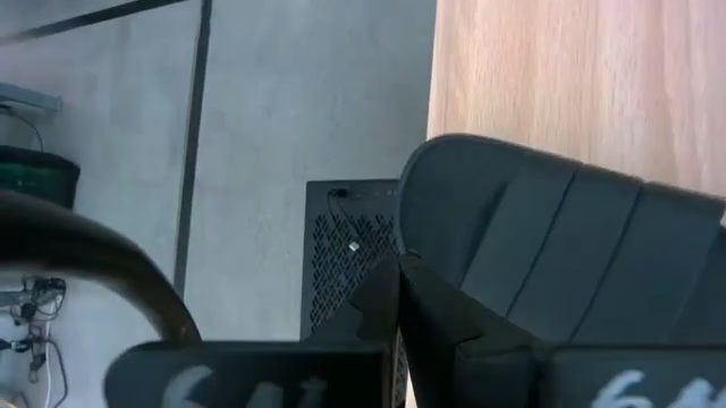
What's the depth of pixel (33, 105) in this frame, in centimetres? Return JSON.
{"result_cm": 218}
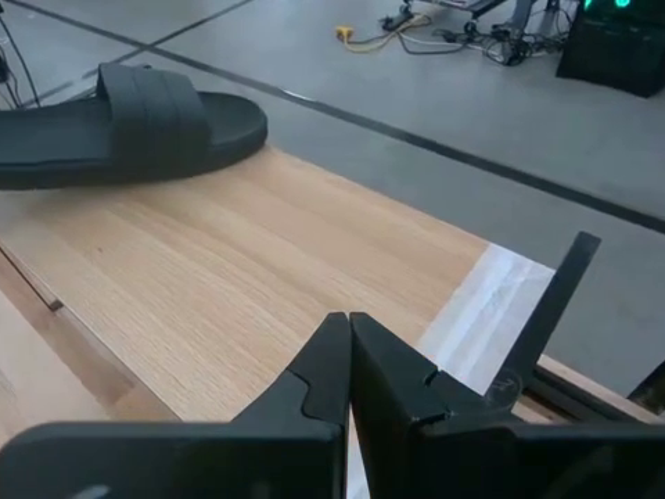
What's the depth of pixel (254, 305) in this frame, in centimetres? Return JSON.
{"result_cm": 26}
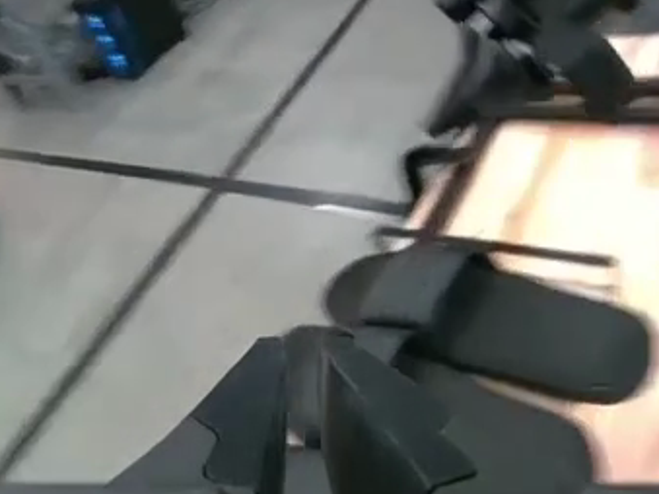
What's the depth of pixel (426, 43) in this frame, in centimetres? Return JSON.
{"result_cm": 280}
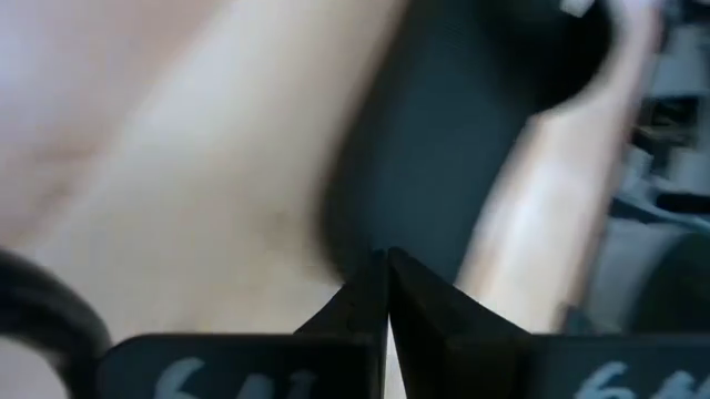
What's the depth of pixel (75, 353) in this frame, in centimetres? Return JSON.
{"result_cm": 10}
